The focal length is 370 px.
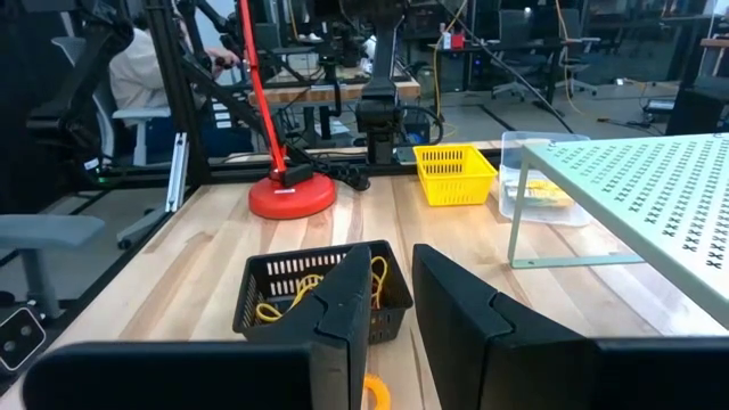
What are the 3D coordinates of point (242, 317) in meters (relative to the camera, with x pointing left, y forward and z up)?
(0.106, 0.327, -0.101)

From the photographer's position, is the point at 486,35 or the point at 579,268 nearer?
the point at 579,268

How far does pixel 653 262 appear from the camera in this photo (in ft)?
0.72

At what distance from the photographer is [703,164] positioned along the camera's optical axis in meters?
0.32

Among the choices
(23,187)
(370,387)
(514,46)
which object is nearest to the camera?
(370,387)

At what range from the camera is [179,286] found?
447 mm

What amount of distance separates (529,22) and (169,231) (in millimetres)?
3916

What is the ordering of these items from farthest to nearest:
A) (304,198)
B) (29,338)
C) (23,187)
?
(23,187)
(304,198)
(29,338)

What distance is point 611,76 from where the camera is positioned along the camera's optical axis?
12.888 feet

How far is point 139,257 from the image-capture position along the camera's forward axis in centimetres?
50.4

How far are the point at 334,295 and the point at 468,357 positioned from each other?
0.091ft

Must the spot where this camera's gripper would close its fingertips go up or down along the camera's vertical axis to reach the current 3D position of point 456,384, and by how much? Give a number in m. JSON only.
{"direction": "down", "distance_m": 0.018}

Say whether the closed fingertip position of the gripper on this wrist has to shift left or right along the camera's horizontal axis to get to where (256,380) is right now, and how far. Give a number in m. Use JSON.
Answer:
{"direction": "left", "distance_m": 0.020}

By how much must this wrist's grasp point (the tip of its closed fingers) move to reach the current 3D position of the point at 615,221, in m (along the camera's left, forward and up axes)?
(-0.162, 0.141, 0.006)

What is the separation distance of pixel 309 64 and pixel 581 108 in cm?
309.7

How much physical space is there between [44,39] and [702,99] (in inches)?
181.77

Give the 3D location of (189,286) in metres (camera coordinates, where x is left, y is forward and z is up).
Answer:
(0.208, 0.446, -0.101)

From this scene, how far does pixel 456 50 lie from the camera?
348.9 centimetres

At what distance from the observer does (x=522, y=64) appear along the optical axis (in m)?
3.70

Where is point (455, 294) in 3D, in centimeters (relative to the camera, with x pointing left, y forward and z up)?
(-1.9, 7.5, -1.9)

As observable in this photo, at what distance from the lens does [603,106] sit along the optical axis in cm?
373.2

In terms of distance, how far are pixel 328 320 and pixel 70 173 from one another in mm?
869

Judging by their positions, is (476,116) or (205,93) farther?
(476,116)

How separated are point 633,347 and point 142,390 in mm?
47

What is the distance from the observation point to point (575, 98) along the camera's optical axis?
3992 mm

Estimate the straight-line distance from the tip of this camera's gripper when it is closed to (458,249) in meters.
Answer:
0.40

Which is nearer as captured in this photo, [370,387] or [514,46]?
[370,387]
